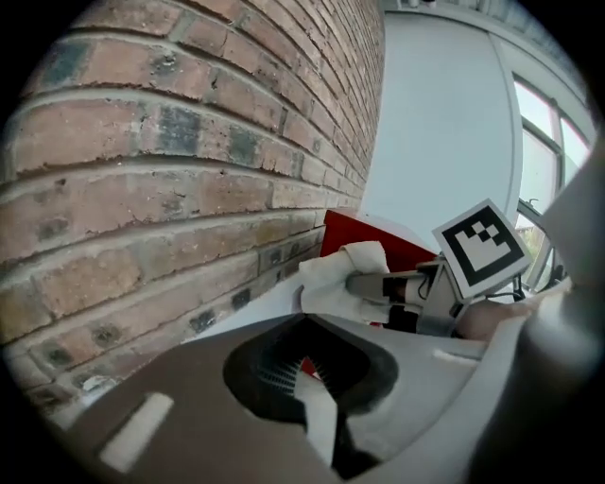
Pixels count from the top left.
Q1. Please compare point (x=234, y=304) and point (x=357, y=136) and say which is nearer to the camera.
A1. Point (x=234, y=304)

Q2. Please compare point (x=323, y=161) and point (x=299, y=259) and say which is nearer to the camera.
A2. Point (x=323, y=161)

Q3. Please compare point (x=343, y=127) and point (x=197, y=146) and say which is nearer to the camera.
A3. Point (x=197, y=146)

